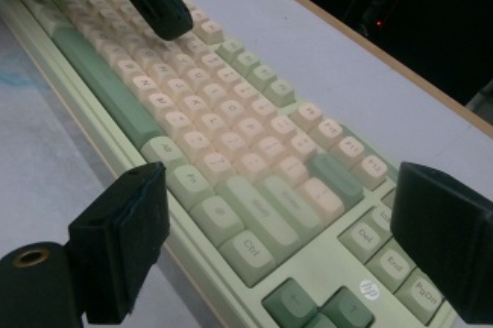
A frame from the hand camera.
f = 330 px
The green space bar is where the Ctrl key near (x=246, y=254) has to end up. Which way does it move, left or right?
left
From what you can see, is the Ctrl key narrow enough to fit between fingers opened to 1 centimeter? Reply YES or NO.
NO
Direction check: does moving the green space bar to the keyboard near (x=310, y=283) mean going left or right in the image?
right
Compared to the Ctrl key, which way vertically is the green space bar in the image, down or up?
up
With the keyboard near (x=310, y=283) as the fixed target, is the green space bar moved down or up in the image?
down
